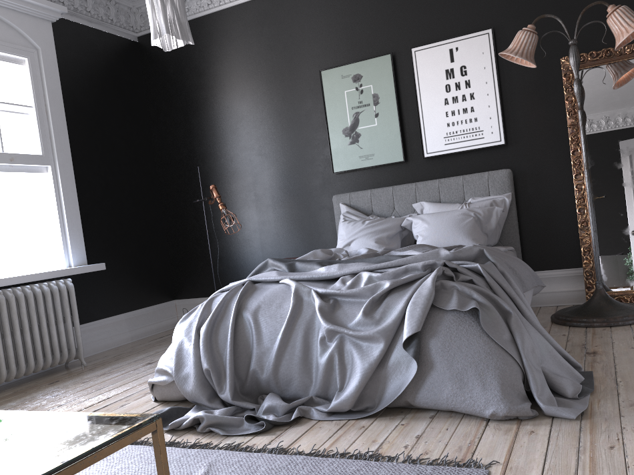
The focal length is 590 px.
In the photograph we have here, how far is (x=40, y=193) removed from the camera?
5.92 m

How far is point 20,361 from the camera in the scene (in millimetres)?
4885

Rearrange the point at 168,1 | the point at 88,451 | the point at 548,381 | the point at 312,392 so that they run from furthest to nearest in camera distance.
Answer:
the point at 312,392 → the point at 548,381 → the point at 168,1 → the point at 88,451

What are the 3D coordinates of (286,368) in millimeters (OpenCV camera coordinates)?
(-171, 739, 3318)

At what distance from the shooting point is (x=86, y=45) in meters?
6.44

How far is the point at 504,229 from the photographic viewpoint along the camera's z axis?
5.37 m

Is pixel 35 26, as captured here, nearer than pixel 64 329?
No

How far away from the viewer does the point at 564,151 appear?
5268 mm

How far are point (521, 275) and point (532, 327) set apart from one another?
130cm

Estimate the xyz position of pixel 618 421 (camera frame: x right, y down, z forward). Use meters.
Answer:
(1.31, 0.80, 2.54)

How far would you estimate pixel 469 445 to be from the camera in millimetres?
2485

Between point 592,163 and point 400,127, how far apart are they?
1.79m

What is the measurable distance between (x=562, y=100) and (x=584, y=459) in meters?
3.85

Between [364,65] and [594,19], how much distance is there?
2.11m

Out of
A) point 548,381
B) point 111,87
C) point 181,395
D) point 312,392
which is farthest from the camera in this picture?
point 111,87

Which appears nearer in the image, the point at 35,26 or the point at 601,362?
the point at 601,362

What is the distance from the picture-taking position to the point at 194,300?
712 centimetres

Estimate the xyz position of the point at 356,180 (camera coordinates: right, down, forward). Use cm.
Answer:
(40, -59, 613)

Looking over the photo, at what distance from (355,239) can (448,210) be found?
0.89m

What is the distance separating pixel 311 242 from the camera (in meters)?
6.41

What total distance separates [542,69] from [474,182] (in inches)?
45.4

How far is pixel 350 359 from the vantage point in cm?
315

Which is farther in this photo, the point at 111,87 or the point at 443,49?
the point at 111,87
